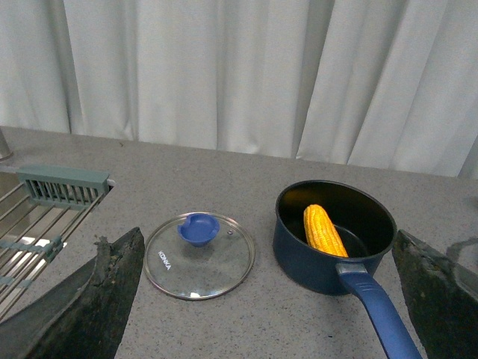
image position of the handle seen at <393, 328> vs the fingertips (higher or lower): lower
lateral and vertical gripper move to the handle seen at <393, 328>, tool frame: 0.129 metres to the right, then 0.178 metres down
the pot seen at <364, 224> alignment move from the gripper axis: 0.192 metres to the right, then 0.228 metres down
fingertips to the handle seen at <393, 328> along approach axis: 0.086 metres
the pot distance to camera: 0.478 metres
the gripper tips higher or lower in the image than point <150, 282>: higher
